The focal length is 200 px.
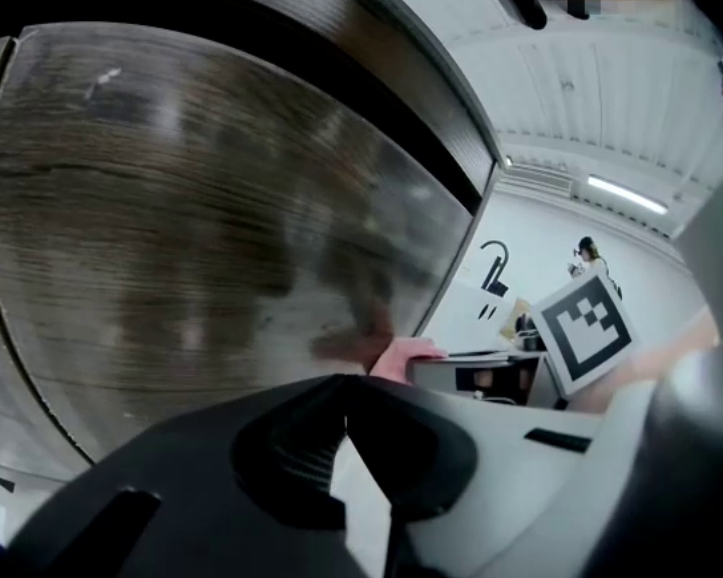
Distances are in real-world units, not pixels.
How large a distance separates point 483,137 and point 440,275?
15.3 centimetres

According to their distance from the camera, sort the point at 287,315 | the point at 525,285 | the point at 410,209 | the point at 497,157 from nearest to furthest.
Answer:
the point at 287,315 < the point at 410,209 < the point at 497,157 < the point at 525,285

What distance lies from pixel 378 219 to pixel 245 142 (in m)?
0.091

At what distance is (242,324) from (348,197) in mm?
99

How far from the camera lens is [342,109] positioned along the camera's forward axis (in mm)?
83

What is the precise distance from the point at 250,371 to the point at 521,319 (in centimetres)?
25.0

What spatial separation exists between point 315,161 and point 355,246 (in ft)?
0.193

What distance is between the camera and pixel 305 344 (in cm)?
14.6

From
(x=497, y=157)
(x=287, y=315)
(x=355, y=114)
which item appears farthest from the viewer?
(x=497, y=157)

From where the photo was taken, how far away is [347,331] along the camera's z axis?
16.9cm

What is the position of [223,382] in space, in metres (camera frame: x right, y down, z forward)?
(-0.095, 0.067, 0.115)

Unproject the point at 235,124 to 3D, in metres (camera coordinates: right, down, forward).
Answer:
(-0.052, -0.071, 0.060)

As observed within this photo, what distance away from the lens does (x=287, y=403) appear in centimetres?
7.1

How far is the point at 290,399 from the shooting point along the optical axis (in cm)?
7.5

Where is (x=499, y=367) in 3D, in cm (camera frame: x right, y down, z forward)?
(10.7, 6.1, 13.7)

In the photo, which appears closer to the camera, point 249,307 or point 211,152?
point 211,152

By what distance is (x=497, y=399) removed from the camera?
0.443 ft

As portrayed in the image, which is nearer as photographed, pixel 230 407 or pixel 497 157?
pixel 230 407

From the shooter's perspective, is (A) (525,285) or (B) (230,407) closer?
(B) (230,407)

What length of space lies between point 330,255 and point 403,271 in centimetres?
7.8

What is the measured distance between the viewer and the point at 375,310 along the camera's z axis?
6.99 inches

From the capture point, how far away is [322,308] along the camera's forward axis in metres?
0.140

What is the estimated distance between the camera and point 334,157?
0.309 ft
